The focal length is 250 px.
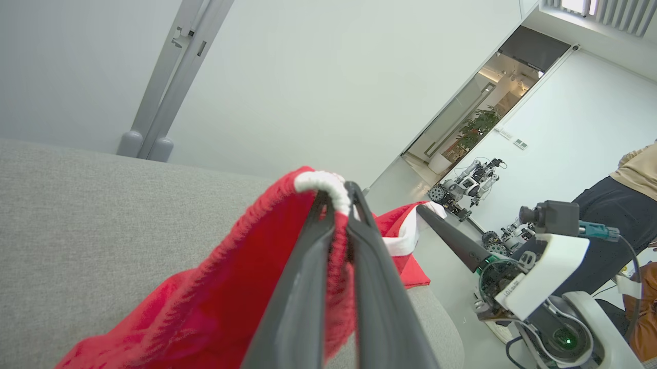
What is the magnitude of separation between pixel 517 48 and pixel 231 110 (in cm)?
460.9

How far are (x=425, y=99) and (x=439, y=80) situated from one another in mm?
84

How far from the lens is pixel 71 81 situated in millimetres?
449

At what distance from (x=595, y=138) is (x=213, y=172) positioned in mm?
4243

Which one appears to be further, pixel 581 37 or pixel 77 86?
pixel 581 37

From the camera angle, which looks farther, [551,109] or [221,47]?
[551,109]

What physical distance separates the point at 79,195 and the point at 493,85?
4.86 m

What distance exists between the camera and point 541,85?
337.8 cm

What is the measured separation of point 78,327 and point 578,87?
465.3 cm

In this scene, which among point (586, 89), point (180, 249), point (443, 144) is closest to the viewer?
point (180, 249)

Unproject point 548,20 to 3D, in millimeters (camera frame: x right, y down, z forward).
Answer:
(2917, -2058, 3157)

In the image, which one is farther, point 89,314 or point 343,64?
point 343,64

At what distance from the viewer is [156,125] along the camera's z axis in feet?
1.94

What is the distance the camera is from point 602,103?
2.90 m

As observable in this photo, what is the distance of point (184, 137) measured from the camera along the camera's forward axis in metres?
0.65

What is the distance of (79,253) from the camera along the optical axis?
211 mm

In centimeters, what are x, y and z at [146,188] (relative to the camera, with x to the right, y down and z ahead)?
(-23.3, 1.7, 31.5)

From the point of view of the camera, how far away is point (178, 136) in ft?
2.08

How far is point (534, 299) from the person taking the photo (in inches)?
7.36

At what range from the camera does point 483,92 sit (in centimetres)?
396.4

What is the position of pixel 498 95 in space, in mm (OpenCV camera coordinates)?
(2653, -1256, 3844)

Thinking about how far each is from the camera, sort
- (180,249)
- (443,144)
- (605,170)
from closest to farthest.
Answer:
(180,249)
(605,170)
(443,144)

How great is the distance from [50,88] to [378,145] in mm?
998
